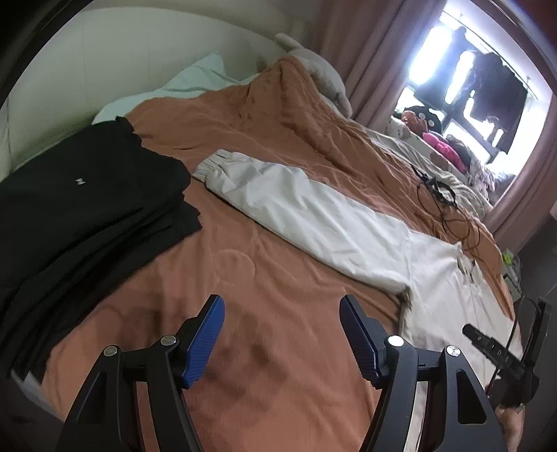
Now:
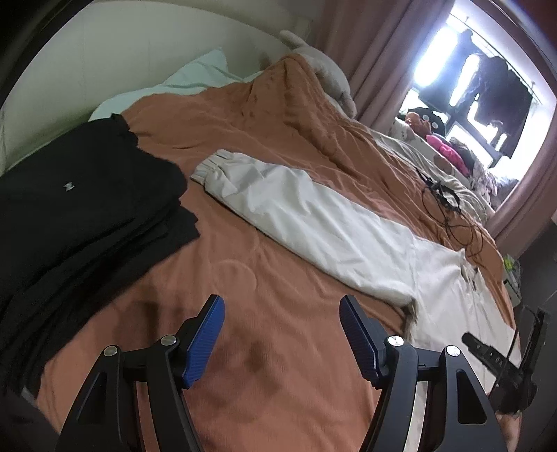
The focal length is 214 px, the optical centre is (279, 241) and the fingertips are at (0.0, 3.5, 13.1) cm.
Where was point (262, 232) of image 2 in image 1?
[260, 224]
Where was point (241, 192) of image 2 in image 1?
[240, 189]
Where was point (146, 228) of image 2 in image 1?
[150, 219]
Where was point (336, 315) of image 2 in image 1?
[331, 302]
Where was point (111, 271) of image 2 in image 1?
[118, 259]
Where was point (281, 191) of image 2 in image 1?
[278, 188]
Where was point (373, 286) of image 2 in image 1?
[367, 274]
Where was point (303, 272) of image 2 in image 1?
[299, 261]
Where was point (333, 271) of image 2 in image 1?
[328, 260]
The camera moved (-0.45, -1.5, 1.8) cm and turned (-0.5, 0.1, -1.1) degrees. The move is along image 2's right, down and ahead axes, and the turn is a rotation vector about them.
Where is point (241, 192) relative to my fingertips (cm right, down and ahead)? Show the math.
Match in image 1: (240, 189)
Lens distortion: small
Corrected for the turn = (240, 189) rotated by (0.5, -0.1, 1.1) degrees = (241, 186)
Shift in y = 186 - 192 = -6 px, too small to triangulate
Estimated depth ≈ 32.2 cm
Right of the camera ≈ -5.8 cm
Down from the camera ≈ -7.5 cm
From the fingertips = (right, down, depth) - fingertips = (-5.8, -7.5, 32.2) - (0.0, 3.5, 13.1) = (-5.8, -11.0, 19.1) cm
Is that point where the fingertips would close? no
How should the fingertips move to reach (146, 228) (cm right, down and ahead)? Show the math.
Match in image 1: (150, 219)
Lens distortion: too large to triangulate
Estimated depth ≈ 17.3 cm
Right of the camera ≈ -12.5 cm
Down from the camera ≈ -1.2 cm
From the fingertips = (right, down, depth) - fingertips = (-12.5, -1.2, 17.3) - (0.0, 3.5, 13.1) = (-12.5, -4.7, 4.2) cm
Is that point where the fingertips would close? no
